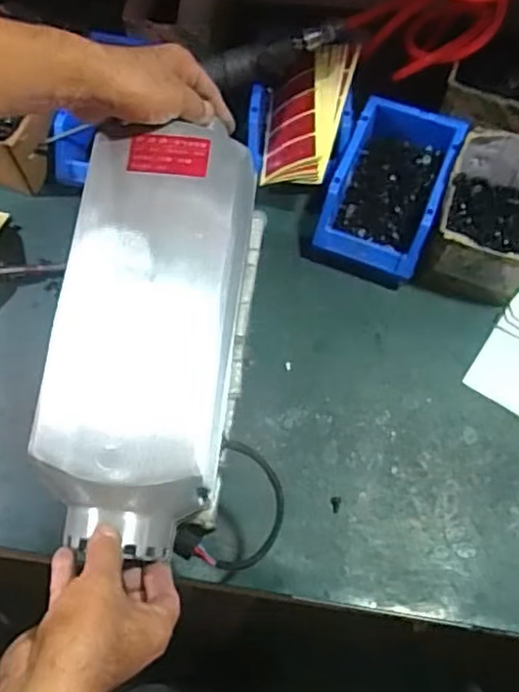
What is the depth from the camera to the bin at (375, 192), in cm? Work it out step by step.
Edges: (417, 108), (352, 273)
True size across the line of sight ≈ 20.0 cm
Size in the image = √((417 − 352)² + (273 − 108)²) = 177 px
Focal length ≈ 640 px
Distance from the camera = focal length × true size ÷ size in the image = 640 × 20.0 ÷ 177 = 72.3 cm
